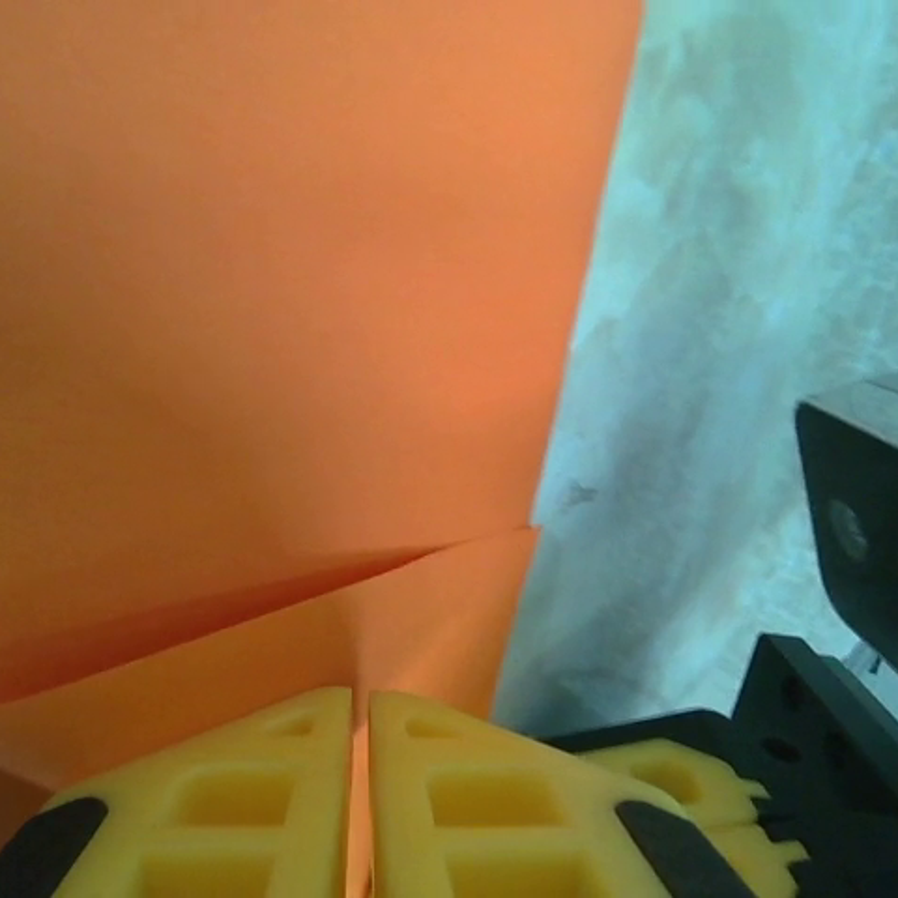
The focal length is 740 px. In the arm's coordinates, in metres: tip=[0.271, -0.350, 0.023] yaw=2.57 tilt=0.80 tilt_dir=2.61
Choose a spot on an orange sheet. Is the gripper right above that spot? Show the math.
Orange sheet: at (174, 300)
Going straight down, the gripper lands at: (327, 698)
Offset right in the image ~ -0.017 m
Offset up in the image ~ 0.056 m
Image right, in the arm's axes = (cos(yaw), sin(yaw)) = (cos(2.57), sin(2.57)) = (-0.841, 0.541)
Image up, in the arm's axes = (-sin(yaw), cos(yaw)) = (-0.541, -0.841)
Move = offset right * image right + offset up * image up = -0.017 * (-0.841, 0.541) + 0.056 * (-0.541, -0.841) = (-0.016, -0.056) m
Goal = tip + move = (0.271, -0.350) + (-0.016, -0.056) = (0.255, -0.406) m
Distance to move = sqrt((-0.016)**2 + (-0.056)**2) = 0.058 m
Lined up (within 0.02 m)? 0.058 >= 0.02, so no
